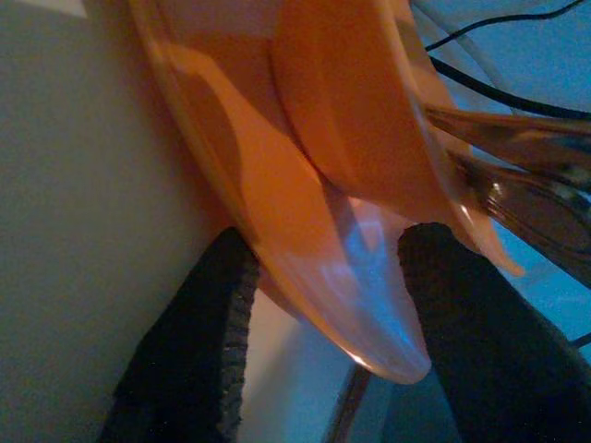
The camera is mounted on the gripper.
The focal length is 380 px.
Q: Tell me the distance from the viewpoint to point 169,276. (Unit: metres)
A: 0.080
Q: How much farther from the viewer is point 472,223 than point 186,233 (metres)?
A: 0.021
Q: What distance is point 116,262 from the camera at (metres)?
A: 0.076
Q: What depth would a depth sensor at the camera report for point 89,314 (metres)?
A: 0.070
